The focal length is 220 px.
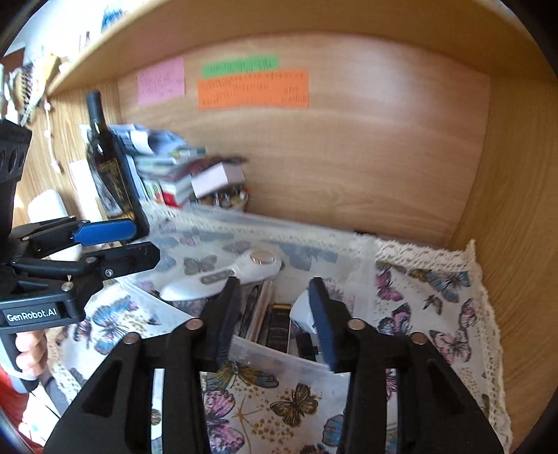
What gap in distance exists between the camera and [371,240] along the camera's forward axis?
1.019ft

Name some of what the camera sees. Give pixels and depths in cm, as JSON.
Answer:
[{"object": "dark little bottle", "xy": [279, 328], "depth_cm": 21.8}]

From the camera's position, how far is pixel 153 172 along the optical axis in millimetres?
313

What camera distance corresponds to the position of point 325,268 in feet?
0.96

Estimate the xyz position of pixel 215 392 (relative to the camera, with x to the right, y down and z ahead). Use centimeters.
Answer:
(-5.6, 15.4, 15.9)

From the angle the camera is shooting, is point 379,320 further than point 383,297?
No

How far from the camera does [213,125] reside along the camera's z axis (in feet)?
1.19

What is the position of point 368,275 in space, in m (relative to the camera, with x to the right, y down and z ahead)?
(0.133, 0.062, 0.279)

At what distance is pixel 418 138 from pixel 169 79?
0.47 m

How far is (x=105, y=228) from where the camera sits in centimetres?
14.1

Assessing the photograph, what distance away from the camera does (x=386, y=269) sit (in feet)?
0.93

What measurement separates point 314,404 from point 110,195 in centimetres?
40.0

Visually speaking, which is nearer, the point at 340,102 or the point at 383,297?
the point at 383,297

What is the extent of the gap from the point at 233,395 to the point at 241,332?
72mm

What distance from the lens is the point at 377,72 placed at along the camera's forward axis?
0.23 m

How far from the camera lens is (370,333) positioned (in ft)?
0.23

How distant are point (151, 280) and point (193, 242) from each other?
9.9cm

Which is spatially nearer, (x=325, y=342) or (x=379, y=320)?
(x=325, y=342)
